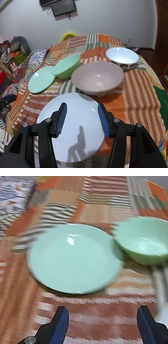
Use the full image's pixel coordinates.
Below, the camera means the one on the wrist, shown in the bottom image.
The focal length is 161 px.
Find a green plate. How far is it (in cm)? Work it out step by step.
Location: (74, 261)
Edges: (26, 258), (124, 260)
Span in pixels = √((124 - 26)² + (260 - 258)²) = 98 px
True span ≈ 19.0 cm
Distance from the camera = focal length × true span / span in pixels = 161 × 19.0 / 98 = 31.2 cm
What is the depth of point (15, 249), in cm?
34.1
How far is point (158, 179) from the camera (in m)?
1.494
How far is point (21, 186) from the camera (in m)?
0.568
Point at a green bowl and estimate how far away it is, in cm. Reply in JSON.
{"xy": [149, 243], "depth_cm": 36.6}
